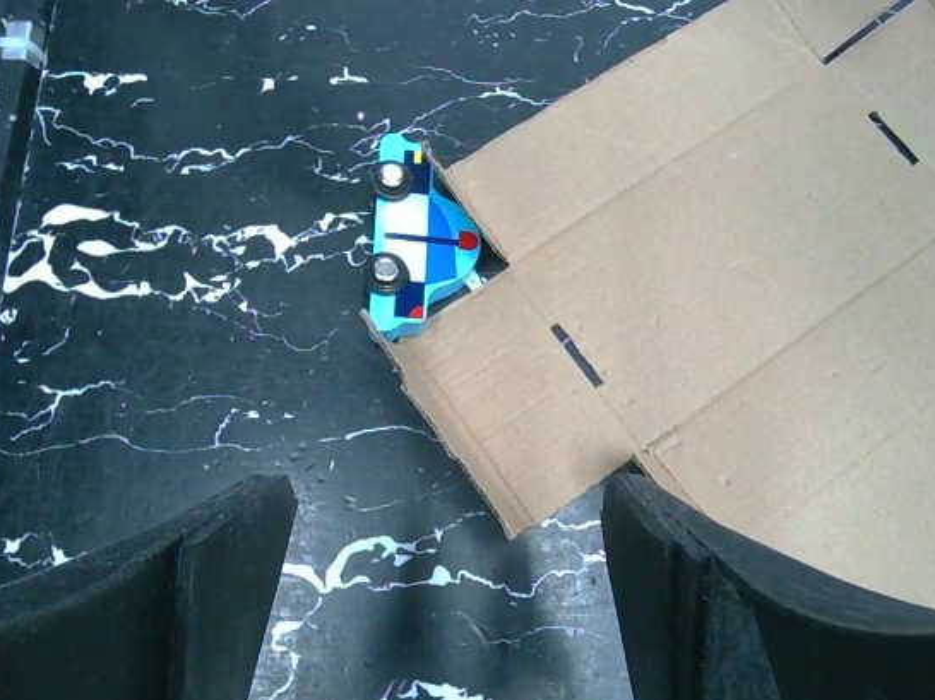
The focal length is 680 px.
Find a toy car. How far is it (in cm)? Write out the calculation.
Pixel: (428, 243)
Endpoints: (417, 333), (430, 162)
Size in the image = √((430 - 417)² + (333 - 162)²) = 171 px
True size ≈ 6.8 cm
Distance = focal length × true size / size in the image = 680 × 6.8 / 171 = 27.0 cm
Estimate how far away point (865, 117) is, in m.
0.294
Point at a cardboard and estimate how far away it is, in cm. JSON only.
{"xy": [756, 298], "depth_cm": 27.2}
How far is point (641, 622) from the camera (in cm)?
12.4
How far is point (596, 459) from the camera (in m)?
0.254
